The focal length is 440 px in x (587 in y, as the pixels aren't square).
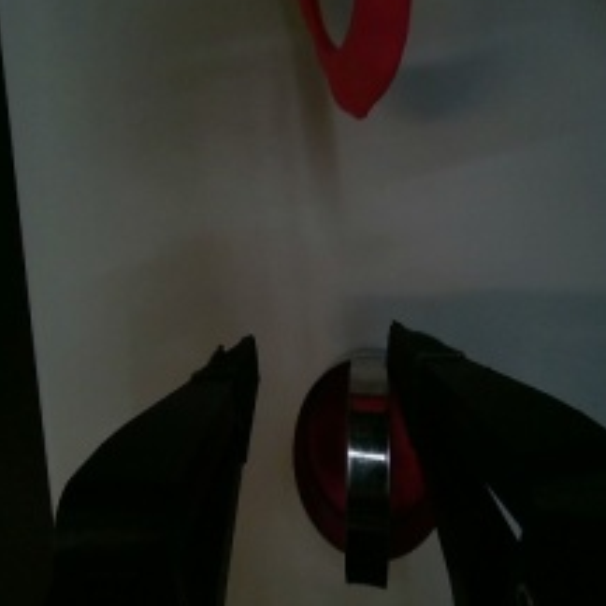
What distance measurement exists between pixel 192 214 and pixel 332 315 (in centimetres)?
7.2

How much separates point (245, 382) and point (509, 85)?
0.144 meters

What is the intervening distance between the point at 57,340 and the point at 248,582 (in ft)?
0.400

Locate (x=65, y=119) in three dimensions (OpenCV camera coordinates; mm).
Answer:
(-114, -66, 208)

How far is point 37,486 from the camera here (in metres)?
0.206

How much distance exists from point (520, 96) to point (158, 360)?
178 mm

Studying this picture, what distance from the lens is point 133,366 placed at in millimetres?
201

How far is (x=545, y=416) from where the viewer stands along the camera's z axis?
0.085 m

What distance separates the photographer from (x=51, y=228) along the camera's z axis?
0.681ft

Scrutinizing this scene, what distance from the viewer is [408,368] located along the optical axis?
127 millimetres

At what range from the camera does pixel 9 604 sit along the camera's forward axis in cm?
20.8

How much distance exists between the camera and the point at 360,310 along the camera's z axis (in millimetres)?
188

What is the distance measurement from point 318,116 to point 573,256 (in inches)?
4.50

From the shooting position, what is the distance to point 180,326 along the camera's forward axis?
0.198 meters

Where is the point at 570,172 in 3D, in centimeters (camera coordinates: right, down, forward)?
(10.9, -4.0, 17.8)

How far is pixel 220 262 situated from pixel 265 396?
0.049 m

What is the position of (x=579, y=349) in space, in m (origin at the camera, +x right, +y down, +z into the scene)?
(0.112, 0.014, 0.177)

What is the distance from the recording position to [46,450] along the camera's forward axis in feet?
0.675
